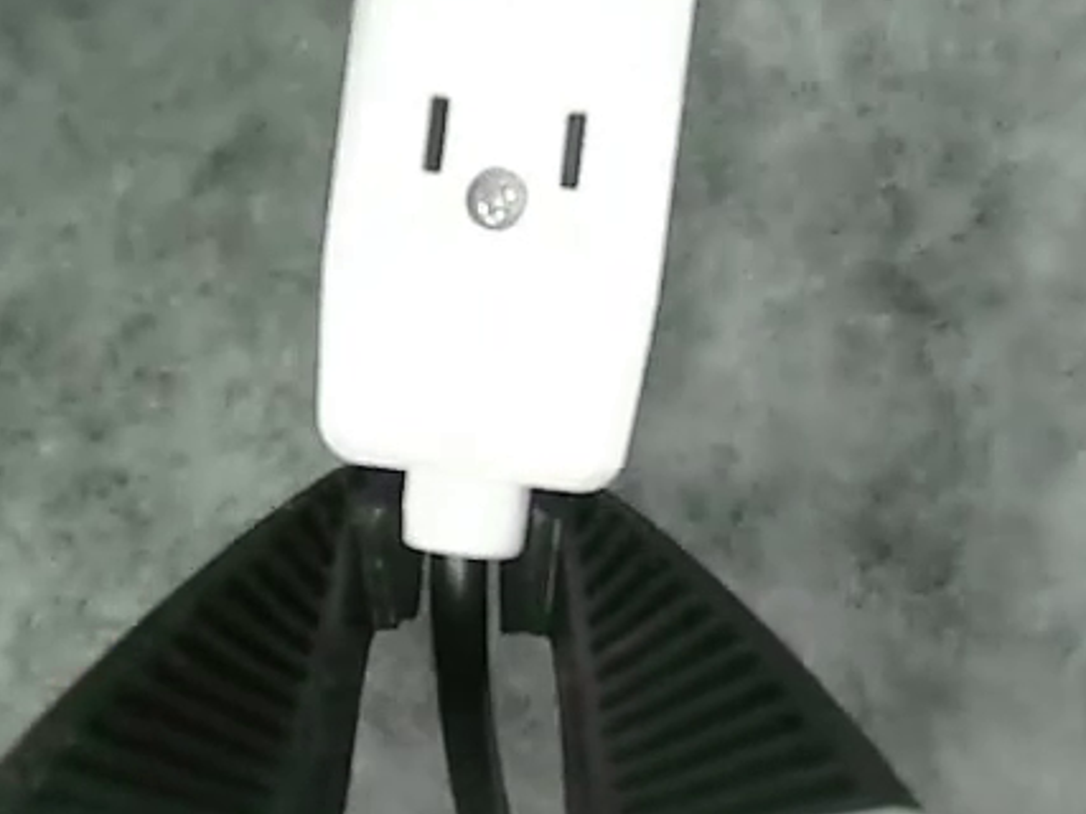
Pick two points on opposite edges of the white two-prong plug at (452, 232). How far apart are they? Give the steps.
True size ≈ 3.0 cm
Edges: (329, 217), (663, 259)
Size in the image = √((663 − 329)² + (259 − 217)²) = 337 px
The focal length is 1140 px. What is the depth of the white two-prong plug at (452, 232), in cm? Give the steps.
Distance = focal length × true size ÷ size in the image = 1140 × 3.0 ÷ 337 = 10.1 cm
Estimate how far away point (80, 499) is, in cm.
12.6
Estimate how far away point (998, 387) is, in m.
0.141
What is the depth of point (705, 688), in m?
0.095
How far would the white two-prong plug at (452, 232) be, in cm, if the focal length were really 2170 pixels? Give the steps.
Distance = focal length × true size ÷ size in the image = 2170 × 3.0 ÷ 337 = 19.3 cm
